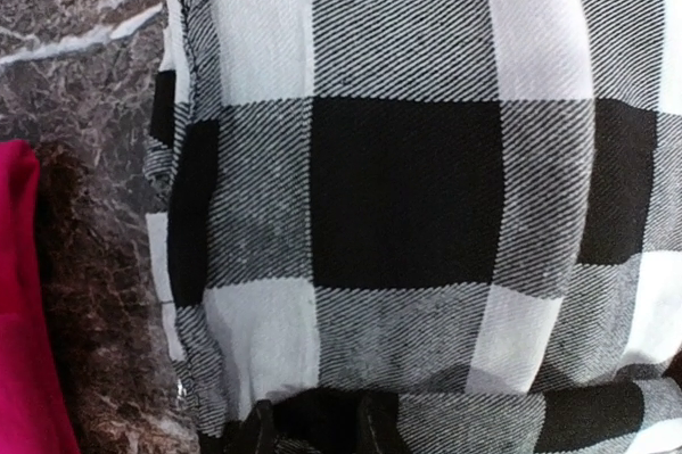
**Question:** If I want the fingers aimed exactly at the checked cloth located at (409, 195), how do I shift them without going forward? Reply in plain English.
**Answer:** Centering the claw on the checked cloth located at (409, 195) means moving it 1.8cm right and 5.7cm up.

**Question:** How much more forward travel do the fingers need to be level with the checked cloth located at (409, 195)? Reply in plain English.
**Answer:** The forward offset of the checked cloth located at (409, 195) from the gripper's fingertips along the tool axis is 1.1cm.

